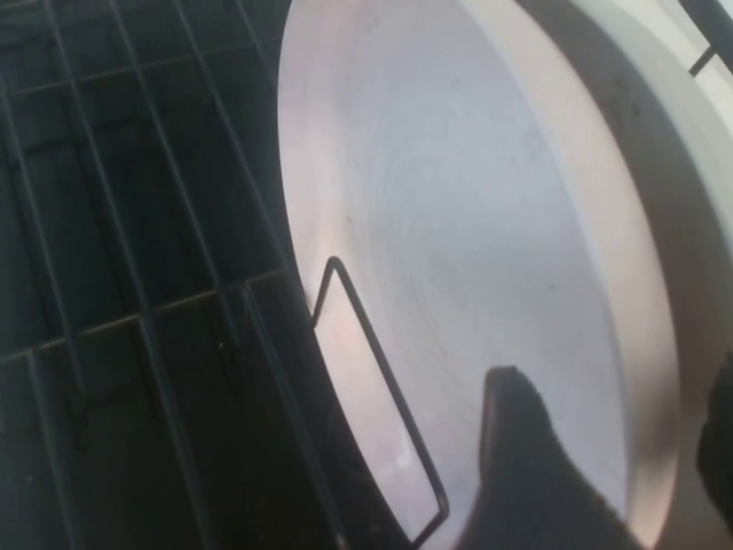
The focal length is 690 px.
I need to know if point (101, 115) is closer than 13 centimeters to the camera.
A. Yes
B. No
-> B.
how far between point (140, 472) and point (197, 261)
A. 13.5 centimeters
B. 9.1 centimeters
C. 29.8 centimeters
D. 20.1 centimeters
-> B.
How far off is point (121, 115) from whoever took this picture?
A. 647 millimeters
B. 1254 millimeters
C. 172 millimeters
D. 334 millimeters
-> D.
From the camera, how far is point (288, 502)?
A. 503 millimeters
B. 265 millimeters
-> B.
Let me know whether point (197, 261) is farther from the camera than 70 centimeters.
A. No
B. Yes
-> A.
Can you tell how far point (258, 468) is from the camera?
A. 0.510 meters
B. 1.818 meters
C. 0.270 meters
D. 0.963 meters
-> C.
